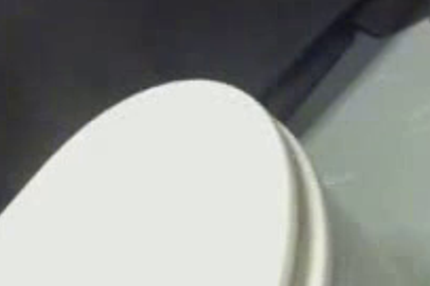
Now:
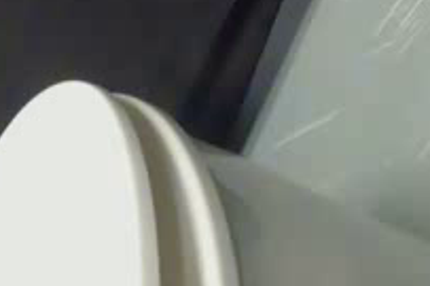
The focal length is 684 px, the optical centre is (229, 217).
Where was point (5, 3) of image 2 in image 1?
out of view
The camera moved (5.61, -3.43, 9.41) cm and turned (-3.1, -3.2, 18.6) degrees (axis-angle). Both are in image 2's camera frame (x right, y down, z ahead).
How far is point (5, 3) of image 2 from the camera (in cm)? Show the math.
In image 1: out of view, so can't triangulate
Depth by eye ≈ 75.5 cm
